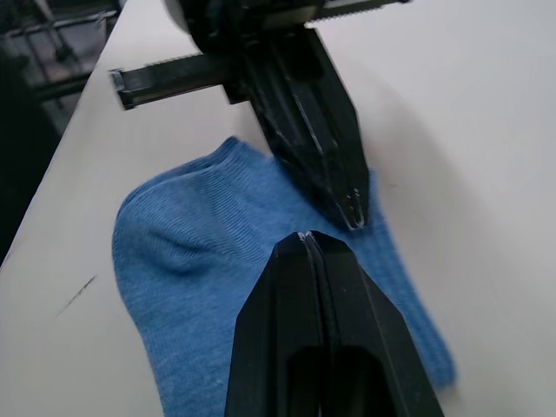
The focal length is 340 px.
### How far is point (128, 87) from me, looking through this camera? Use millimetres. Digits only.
119

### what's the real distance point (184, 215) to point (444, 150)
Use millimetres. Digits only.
129

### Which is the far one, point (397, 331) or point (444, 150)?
point (444, 150)

